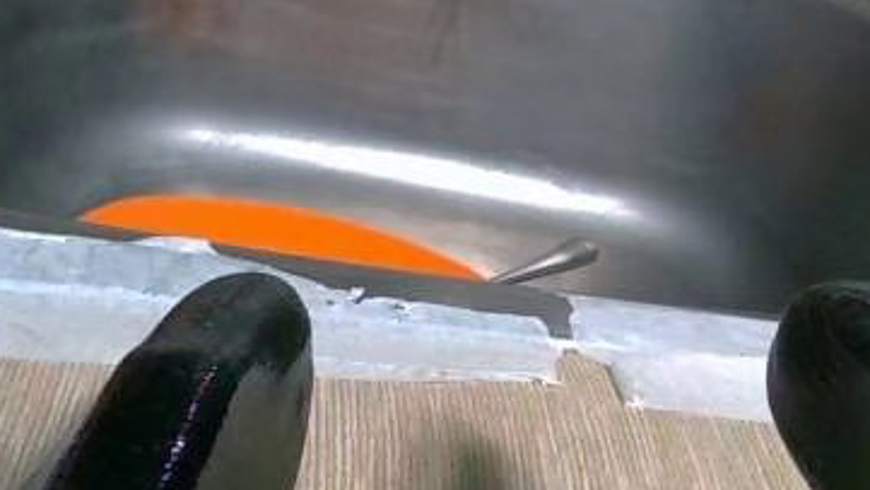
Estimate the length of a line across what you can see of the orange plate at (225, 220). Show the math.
Actual size ≈ 16.6 cm
Opposite edges: (106, 204), (438, 251)
Size in the image = √((438 − 106)² + (251 − 204)²) = 335 px
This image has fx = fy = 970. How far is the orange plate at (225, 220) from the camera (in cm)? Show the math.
Distance = focal length × actual size / size in the image = 970 × 16.6 / 335 = 48.1 cm
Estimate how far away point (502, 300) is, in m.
0.211
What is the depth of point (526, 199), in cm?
60.7
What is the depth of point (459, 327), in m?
0.200
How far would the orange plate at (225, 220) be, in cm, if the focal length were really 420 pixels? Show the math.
Distance = focal length × actual size / size in the image = 420 × 16.6 / 335 = 20.8 cm
